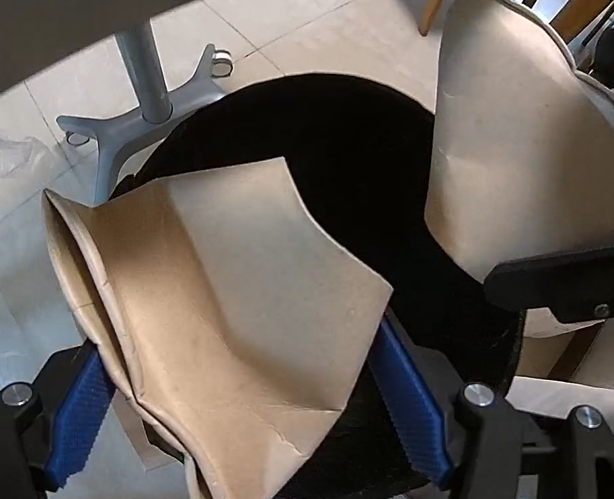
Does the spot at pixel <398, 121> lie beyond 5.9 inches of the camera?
yes
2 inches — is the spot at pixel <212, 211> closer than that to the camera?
no
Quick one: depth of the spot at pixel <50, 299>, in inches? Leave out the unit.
30.7
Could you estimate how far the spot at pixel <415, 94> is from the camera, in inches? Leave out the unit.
42.3
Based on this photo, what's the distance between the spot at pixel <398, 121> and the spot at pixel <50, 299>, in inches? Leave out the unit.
33.1
